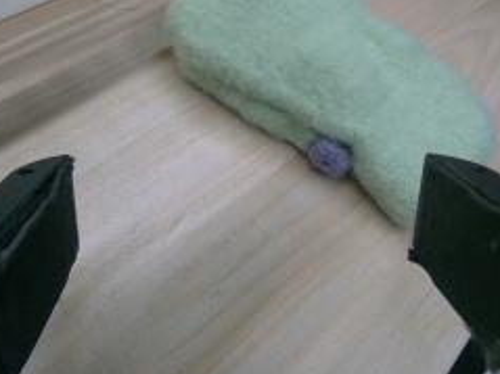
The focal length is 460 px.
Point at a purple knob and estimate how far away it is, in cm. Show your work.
Pixel: (329, 153)
Endpoints: (309, 146), (350, 167)
Size in pixels = √((350 − 309)² + (167 − 146)²) = 46 px
Real size ≈ 1.4 cm
Distance from the camera = focal length × real size ÷ size in pixels = 460 × 1.4 ÷ 46 = 14.0 cm
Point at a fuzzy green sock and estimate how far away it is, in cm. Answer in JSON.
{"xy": [323, 74], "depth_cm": 14.0}
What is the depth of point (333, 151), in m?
0.141
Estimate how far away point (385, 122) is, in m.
0.142
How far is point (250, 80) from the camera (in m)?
0.141
